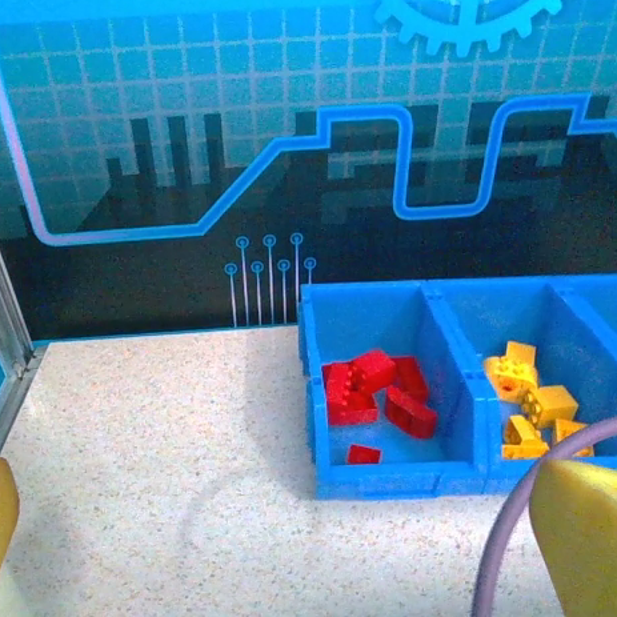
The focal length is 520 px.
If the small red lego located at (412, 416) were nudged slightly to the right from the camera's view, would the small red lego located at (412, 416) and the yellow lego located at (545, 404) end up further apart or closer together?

closer together

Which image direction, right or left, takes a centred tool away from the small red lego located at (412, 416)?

left

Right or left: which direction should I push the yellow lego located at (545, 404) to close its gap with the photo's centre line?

left

